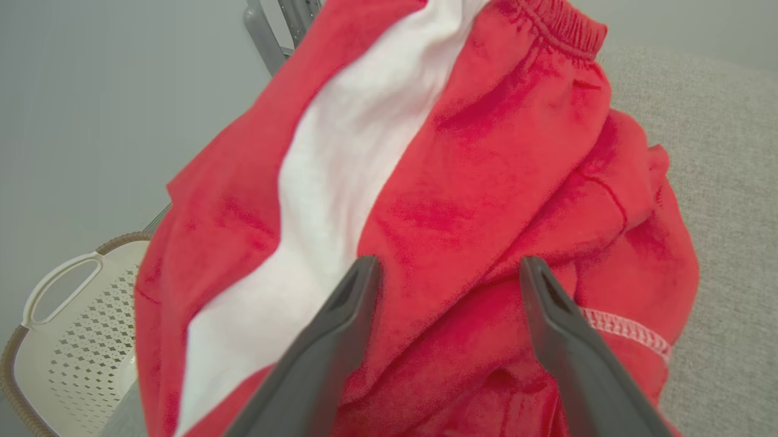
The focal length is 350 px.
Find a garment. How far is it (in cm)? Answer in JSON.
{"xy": [430, 150], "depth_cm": 11.9}
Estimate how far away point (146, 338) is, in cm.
11.5
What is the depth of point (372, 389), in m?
0.097
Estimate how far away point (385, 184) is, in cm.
11.6
